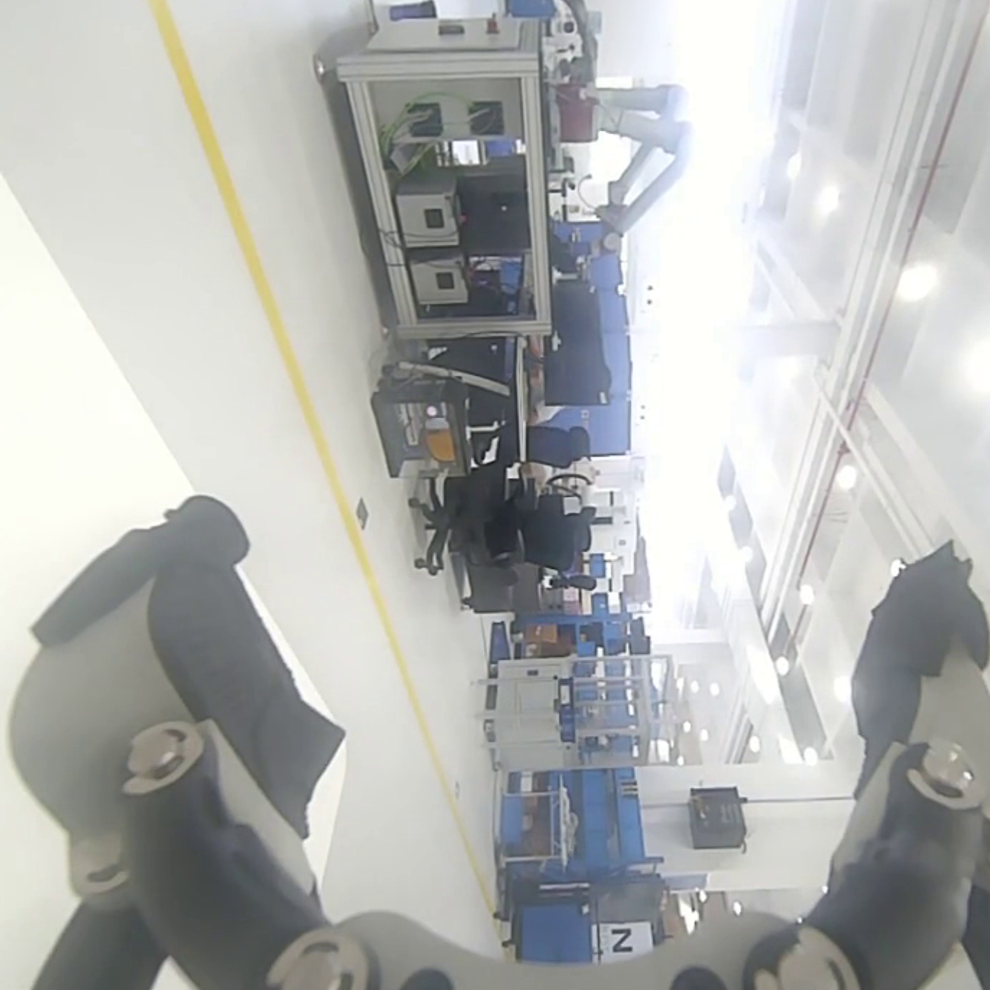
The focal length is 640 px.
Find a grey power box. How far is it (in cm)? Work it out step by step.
Location: (425, 199)
Edges: (424, 173), (429, 247)
Span in pixels = sqrt((429 - 424)^2 + (247 - 173)^2) = 74 px
Physical span ≈ 35.7 cm
Distance from the camera = focal length * physical span / span in pixels = 640 * 35.7 / 74 = 308.8 cm
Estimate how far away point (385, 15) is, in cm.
304.8
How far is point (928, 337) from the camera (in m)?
5.749
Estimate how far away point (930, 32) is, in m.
4.942
